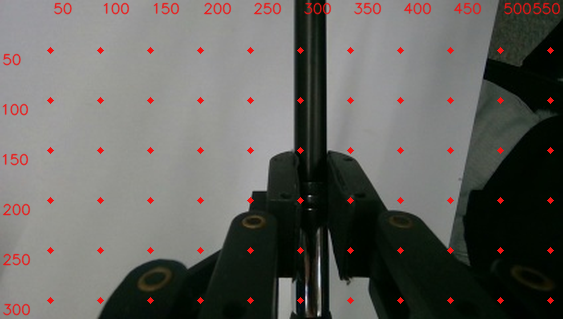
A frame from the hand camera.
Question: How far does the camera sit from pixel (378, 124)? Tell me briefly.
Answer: Estimated at 21.1 centimeters.

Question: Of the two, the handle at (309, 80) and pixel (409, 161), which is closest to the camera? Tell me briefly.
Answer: The handle at (309, 80).

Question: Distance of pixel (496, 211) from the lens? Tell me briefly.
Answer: Close to 31.1 centimeters.

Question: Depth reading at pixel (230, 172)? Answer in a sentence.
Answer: That's 20.6 centimeters.

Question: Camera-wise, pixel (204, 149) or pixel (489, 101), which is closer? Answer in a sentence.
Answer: I'd say pixel (204, 149).

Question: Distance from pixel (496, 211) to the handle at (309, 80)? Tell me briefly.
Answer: Straight line: 32.7 centimeters.

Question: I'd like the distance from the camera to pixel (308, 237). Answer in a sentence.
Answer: It's roughly 8.9 centimeters from the lens.

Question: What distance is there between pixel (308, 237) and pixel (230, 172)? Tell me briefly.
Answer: Looks like 12.7 centimeters.

